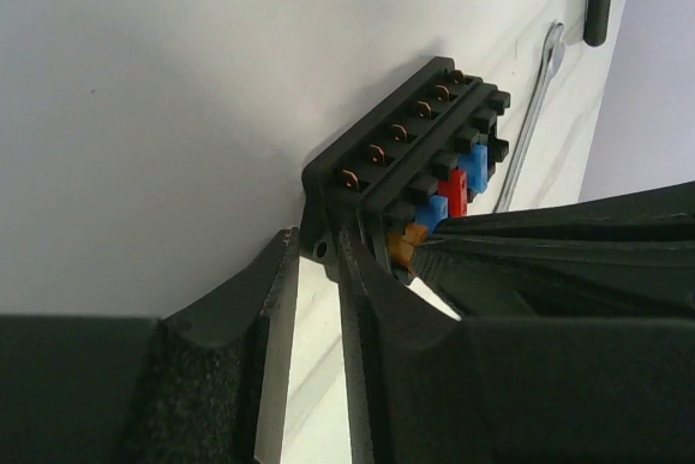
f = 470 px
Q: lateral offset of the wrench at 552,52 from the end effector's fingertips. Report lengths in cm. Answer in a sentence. The arm's lateral step to align the jaws with the wrench at 552,52 is 17.0 centimeters to the right.
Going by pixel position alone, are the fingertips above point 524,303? Yes.
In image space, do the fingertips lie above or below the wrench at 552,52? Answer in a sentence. In the image, the fingertips are below the wrench at 552,52.
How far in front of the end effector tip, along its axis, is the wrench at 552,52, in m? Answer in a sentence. The approach-axis offset between the TCP and the wrench at 552,52 is 0.191 meters.
